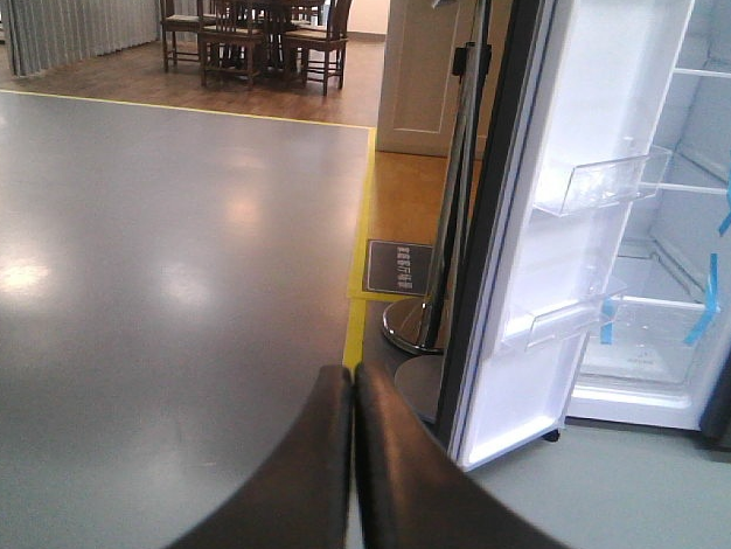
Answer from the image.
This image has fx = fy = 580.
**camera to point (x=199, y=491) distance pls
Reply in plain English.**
Estimated at 1.25 metres.

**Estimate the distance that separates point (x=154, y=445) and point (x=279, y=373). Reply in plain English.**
Looks like 0.38 metres.

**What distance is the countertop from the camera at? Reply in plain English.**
I can't tell, because I don't see any countertop.

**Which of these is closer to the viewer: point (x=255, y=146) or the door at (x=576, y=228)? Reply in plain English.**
The door at (x=576, y=228).

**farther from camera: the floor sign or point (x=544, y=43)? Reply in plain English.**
Probably the floor sign.

